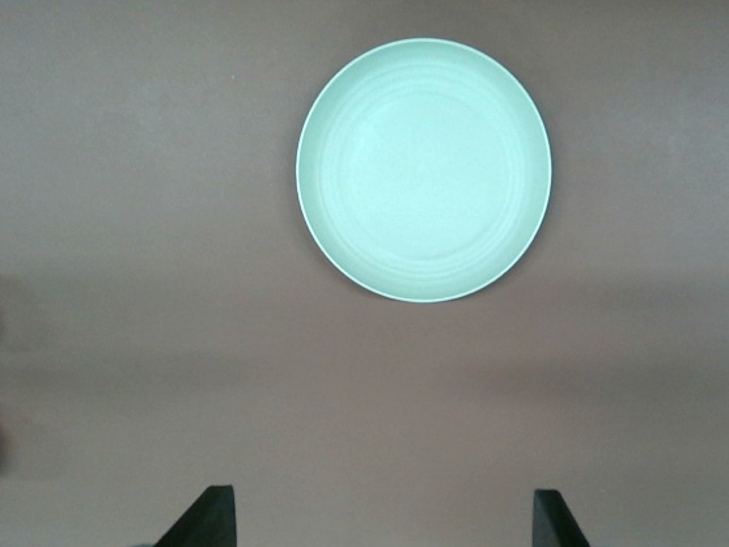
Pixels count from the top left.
> For my lab report, what is the width of the green plate at column 422, row 170?
9.0 in
